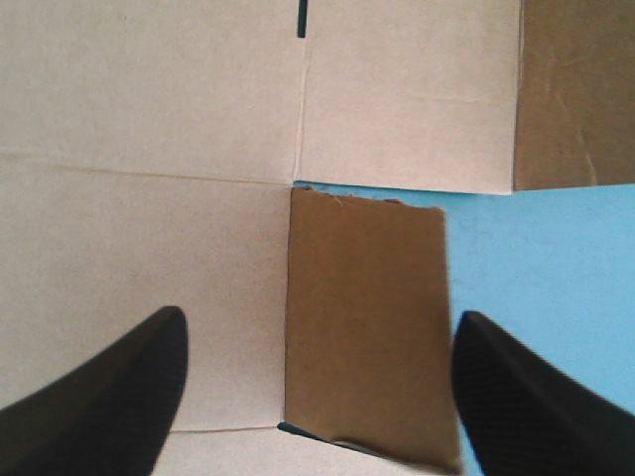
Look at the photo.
Distance of point (372, 82) from the lens, in inches? Just the number.
=> 8.8
Okay, point (55, 438) versus point (129, 265): which one's closer to the camera?
=> point (55, 438)
Compared with point (280, 388), is point (144, 459) farther from the camera? Answer yes or no.
=> no
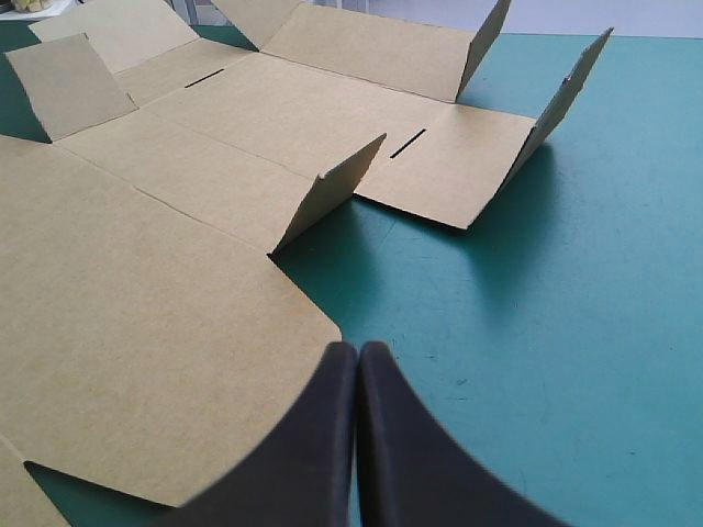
Distance of point (465, 260) from the lens, in inches? Just the number.
=> 15.0
Okay, point (91, 385) versus point (403, 424): which one's closer to the camera?
=> point (403, 424)
Compared with point (269, 504), is point (48, 376) farther from the camera? Answer yes or no.
=> yes
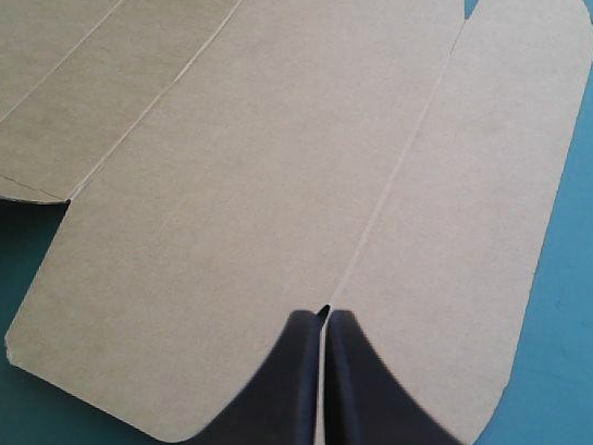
Distance of point (294, 321) from the lens, in inches? Just the number.
=> 4.5
Okay, point (99, 139) versus point (139, 296): which one's closer to the camera?
=> point (139, 296)
Compared with point (197, 420), is point (373, 15) farther from the camera? Answer yes or no.
=> yes
